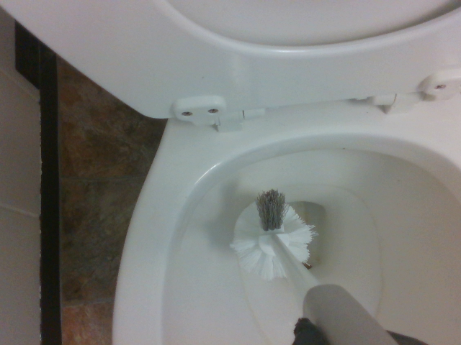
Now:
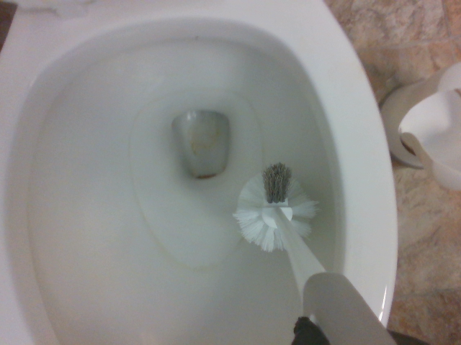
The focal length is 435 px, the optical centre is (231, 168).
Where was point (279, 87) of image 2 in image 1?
[423, 193]
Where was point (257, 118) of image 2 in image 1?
[371, 215]
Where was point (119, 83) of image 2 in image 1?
[245, 179]
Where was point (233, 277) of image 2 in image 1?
out of view
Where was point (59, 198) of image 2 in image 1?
[188, 305]
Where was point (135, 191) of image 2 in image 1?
[243, 289]
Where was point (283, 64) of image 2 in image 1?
[443, 175]
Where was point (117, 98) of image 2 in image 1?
[237, 193]
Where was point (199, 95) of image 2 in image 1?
[305, 187]
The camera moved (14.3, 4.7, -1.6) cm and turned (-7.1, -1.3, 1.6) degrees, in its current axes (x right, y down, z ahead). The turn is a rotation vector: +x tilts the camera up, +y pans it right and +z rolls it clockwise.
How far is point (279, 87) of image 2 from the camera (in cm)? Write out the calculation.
In image 1: (423, 193)
Lens distortion: small
With the camera's turn undone = (423, 193) rotated by (7.1, 1.3, -1.6) degrees = (435, 133)
Parallax in x = 435 − 279 = 156 px
Pixels from centre = 435 − 231 = 204 px
Depth = (focal length × move right − pixels from centre × move ahead) / parallax = (435 × 14.3 − 204 × (-1.6)) / 156 = (6220.5 − (-326.4)) / 156 = 6546.9 / 156 = 42.0 cm
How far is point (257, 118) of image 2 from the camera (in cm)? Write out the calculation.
In image 1: (371, 215)
Lens distortion: small
With the camera's turn undone = (371, 215) rotated by (7.1, 1.3, -1.6) degrees = (382, 157)
Parallax in x = 382 − 257 = 125 px
Pixels from centre = 382 − 231 = 151 px
Depth = (focal length × move right − pixels from centre × move ahead) / parallax = (435 × 14.3 − 151 × (-1.6)) / 125 = (6220.5 − (-241.6)) / 125 = 6462.1 / 125 = 51.7 cm
